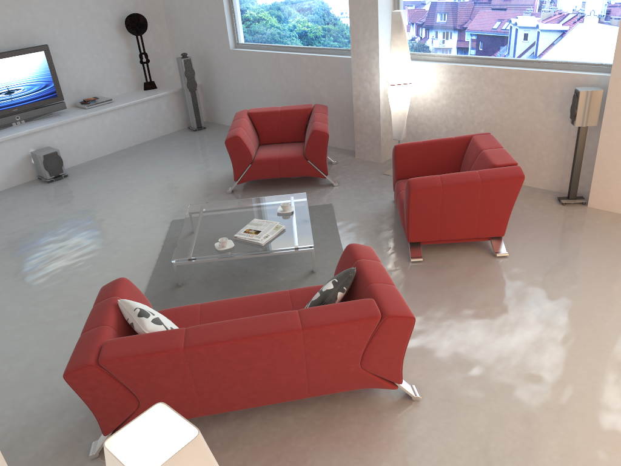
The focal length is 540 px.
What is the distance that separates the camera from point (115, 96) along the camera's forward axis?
327 inches

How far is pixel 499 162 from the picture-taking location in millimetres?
4444

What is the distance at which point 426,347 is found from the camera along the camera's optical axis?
3607 mm

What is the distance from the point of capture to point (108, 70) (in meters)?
8.19

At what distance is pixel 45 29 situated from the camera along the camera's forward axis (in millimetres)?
7365

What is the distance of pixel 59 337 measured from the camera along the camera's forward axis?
404cm

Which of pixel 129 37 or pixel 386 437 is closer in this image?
pixel 386 437

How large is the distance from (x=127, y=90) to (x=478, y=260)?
6368 millimetres

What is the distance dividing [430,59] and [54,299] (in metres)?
4.53

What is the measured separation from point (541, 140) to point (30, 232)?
213 inches

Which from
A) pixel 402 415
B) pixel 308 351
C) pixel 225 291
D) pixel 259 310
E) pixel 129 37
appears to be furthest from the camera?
pixel 129 37

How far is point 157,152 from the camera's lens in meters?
7.77

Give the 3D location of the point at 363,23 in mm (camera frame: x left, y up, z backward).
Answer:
(-596, 2345, -6037)

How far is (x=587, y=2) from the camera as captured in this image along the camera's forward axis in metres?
4.80

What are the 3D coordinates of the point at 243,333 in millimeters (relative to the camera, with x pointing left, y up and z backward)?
(338, -506, -2712)

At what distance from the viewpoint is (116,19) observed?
808 cm

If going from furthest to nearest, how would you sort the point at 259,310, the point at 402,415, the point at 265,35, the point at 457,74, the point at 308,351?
the point at 265,35
the point at 457,74
the point at 259,310
the point at 402,415
the point at 308,351

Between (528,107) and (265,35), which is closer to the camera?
(528,107)

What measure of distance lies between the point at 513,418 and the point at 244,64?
20.8 ft

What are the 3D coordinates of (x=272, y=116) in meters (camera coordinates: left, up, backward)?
(0.46, 1.40, -6.47)

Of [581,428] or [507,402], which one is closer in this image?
[581,428]

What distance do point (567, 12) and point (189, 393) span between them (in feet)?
15.3

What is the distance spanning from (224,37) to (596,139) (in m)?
5.29
